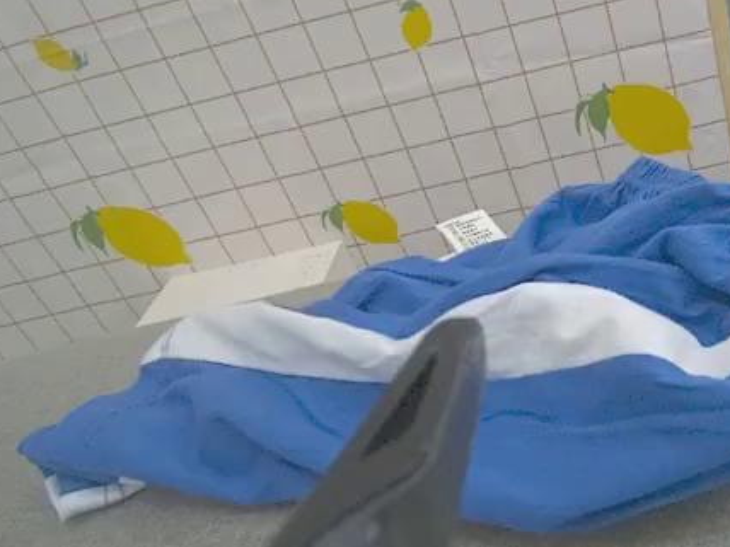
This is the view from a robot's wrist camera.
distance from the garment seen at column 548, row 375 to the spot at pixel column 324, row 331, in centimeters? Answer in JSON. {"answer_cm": 8.5}
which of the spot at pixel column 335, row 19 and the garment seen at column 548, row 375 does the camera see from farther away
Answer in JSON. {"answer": "spot at pixel column 335, row 19"}
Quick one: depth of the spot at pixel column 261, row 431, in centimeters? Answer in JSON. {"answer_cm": 29.6}
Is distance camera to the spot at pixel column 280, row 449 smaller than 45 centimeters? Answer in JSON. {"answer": true}
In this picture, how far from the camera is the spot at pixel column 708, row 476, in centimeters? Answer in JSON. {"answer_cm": 20.5}
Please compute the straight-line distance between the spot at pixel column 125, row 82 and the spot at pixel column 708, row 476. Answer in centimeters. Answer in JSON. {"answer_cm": 86.0}
